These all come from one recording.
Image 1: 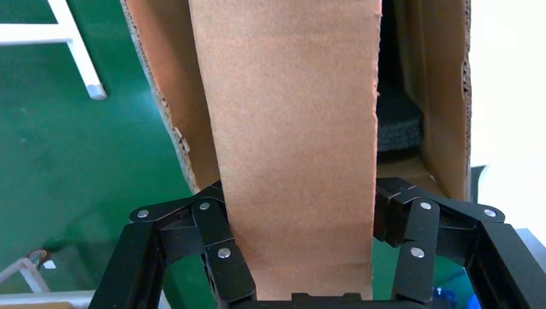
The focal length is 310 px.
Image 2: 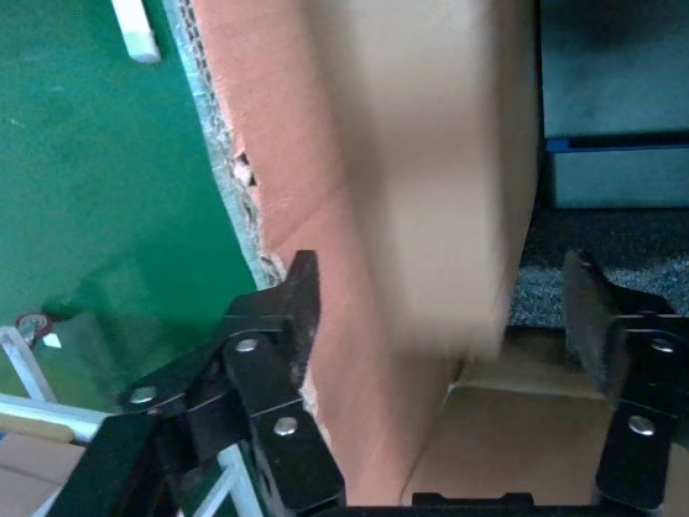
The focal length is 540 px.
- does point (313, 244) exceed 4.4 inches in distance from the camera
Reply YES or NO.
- YES
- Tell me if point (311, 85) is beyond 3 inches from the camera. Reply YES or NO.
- YES
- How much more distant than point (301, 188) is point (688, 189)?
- Something like 5.3 inches.
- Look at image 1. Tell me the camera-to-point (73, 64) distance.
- Its depth is about 49.5 inches.
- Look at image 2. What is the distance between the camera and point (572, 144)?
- I'd estimate 13.8 inches.
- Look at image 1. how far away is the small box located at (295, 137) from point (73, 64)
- Roughly 57.0 inches.
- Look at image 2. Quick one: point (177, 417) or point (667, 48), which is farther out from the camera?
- It's point (667, 48).
